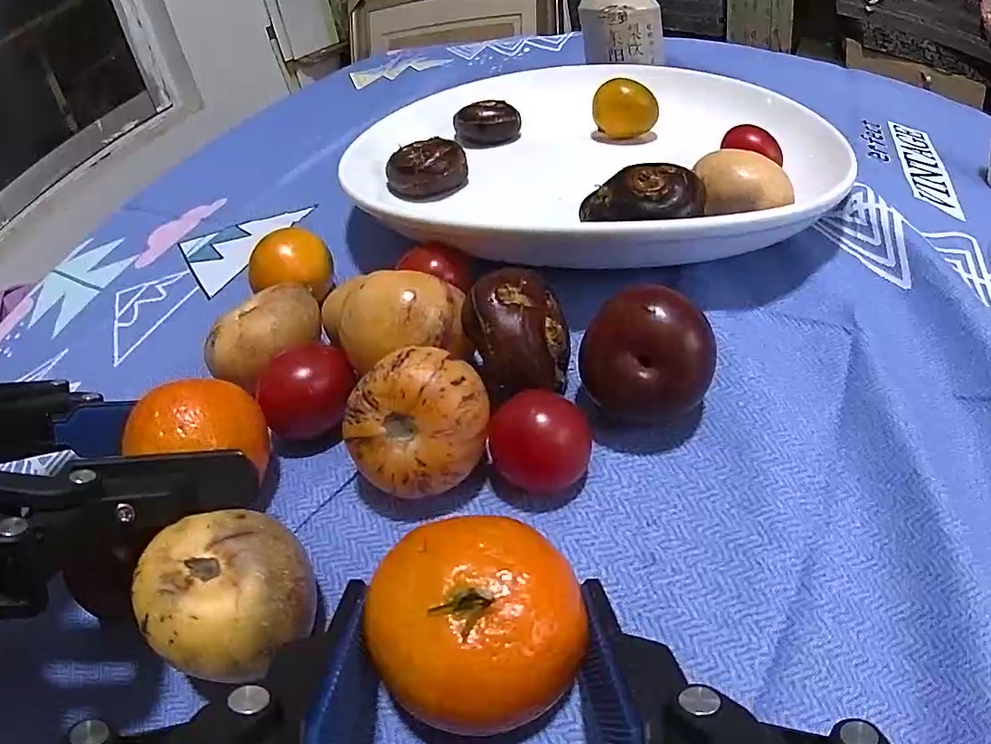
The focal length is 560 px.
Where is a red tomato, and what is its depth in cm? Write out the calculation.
Pixel: (541, 438)
Endpoints: (491, 419), (588, 463)
Size in the image = sqrt((588 - 491)^2 + (463 - 419)^2) = 107 px
Actual size: about 2.8 cm
Distance from the camera = focal length * actual size / size in the image = 560 * 2.8 / 107 = 14.7 cm
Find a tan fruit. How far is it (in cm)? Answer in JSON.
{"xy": [224, 586], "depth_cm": 11.2}
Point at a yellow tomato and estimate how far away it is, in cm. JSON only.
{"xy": [289, 254], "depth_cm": 21.0}
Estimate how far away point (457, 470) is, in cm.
14.5
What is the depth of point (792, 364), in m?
0.162
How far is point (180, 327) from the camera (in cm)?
25.4
